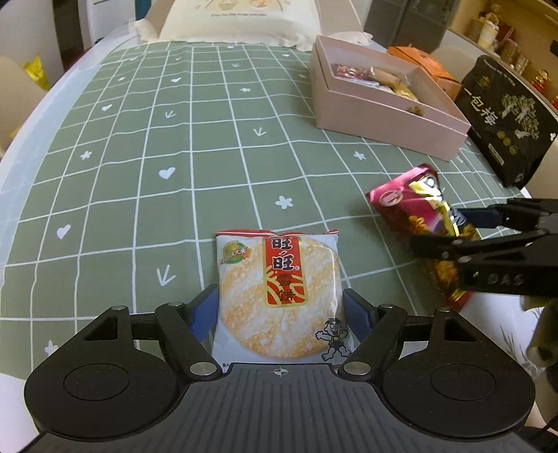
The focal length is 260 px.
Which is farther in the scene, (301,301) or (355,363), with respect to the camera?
(301,301)

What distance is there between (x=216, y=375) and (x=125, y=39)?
2.526ft

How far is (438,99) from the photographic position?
0.306 meters

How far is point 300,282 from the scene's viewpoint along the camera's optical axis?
146 millimetres

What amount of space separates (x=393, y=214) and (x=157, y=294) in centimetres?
18.2

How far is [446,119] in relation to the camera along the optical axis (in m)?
0.245

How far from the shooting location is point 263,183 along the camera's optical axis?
218 millimetres

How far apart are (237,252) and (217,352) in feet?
0.198

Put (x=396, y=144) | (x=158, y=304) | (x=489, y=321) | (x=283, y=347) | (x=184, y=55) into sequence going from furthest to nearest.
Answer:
(x=184, y=55)
(x=396, y=144)
(x=489, y=321)
(x=158, y=304)
(x=283, y=347)

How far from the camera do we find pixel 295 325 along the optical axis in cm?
13.2

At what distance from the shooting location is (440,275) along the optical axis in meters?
0.169

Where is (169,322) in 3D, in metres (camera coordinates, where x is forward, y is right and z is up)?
(0.081, -0.038, -0.032)

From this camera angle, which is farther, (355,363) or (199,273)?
(199,273)

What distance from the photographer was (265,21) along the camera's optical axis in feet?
1.342

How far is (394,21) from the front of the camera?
1206mm

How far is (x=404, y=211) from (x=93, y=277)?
0.235 metres

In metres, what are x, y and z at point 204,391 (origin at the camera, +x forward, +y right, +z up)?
(0.052, -0.018, -0.038)

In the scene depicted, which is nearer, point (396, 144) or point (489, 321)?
point (489, 321)

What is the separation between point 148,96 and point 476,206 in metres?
0.440

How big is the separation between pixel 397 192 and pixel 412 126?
0.127 metres

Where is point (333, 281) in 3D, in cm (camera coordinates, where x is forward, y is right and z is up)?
(14.6, 3.1, -2.9)

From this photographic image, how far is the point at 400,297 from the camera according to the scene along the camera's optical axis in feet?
0.581

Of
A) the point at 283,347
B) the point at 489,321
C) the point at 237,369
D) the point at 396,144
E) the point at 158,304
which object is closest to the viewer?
the point at 237,369
